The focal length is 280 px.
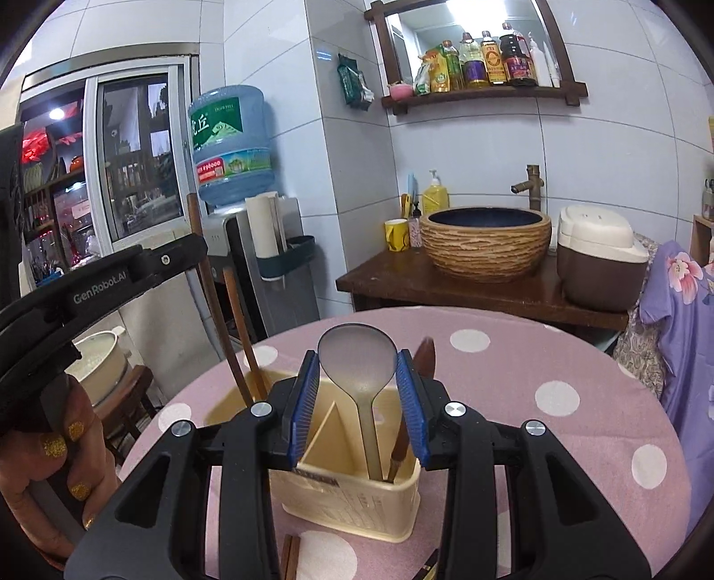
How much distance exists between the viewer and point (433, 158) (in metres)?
0.928

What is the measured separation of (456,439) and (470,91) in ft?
3.168

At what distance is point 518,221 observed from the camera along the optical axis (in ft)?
2.386

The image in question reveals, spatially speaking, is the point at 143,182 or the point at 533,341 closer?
the point at 533,341

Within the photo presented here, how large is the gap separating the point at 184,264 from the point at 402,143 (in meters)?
1.042

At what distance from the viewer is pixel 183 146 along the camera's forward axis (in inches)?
30.88

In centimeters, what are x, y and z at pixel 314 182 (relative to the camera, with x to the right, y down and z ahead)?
(-13.2, -32.1, 78.5)

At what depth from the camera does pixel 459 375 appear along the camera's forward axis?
365 millimetres

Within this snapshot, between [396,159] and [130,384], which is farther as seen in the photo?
[396,159]

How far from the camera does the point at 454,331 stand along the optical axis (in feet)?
1.539

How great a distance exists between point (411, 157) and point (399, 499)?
1079 mm

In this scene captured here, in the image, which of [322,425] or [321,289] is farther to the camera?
[321,289]

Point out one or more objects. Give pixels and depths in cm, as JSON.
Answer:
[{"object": "cream holder", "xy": [348, 486], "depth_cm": 11.5}]

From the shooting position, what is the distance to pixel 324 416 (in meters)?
0.195

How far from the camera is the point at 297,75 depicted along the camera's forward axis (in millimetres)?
645

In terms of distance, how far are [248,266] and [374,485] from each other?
718mm

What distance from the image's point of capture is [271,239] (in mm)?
686

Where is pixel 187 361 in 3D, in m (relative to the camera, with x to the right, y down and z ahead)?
(-0.659, 0.285, 0.887)
